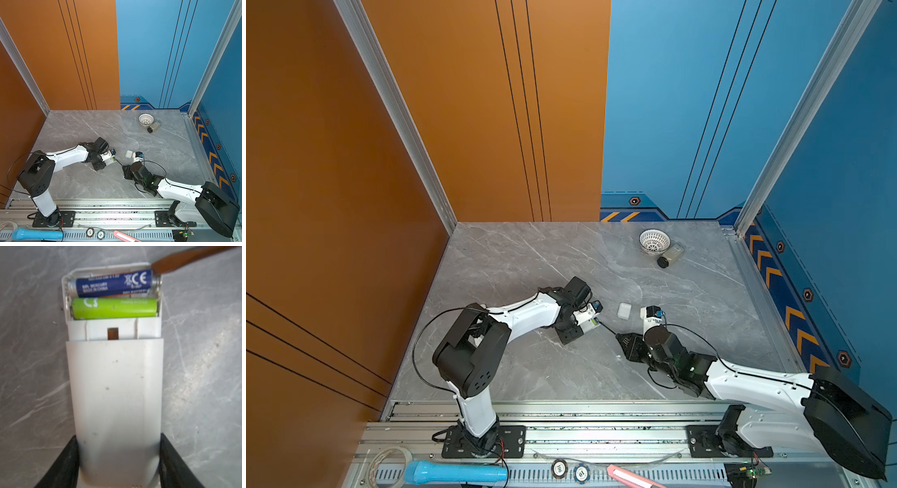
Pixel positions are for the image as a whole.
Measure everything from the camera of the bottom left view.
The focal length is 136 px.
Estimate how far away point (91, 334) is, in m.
0.071
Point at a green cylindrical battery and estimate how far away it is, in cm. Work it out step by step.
Pixel: (114, 308)
Endpoints: (71, 309), (157, 307)
Size in pixels = √((157 - 71)² + (309 - 307)²) = 86 px
Real size ≈ 4.3 cm
Distance = focal length · real size / size in pixels = 136 · 4.3 / 86 = 6.8 cm
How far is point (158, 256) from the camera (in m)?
0.073
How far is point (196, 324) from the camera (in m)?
0.078
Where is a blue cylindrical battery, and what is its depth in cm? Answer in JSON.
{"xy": [112, 284], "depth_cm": 6.8}
